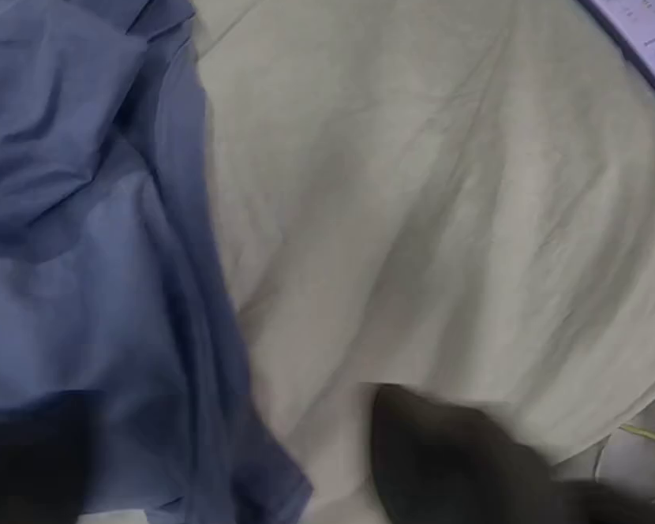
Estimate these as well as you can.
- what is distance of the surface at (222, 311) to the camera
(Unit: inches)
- 6.5 in or so.
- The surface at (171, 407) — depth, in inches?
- Around 6.4 in.
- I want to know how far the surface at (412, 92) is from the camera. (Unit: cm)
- I'd say 17.5 cm.
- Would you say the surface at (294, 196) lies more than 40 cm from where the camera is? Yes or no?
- No.
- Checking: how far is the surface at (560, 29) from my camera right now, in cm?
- Roughly 20.3 cm from the viewpoint.
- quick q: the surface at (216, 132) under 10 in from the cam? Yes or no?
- Yes.
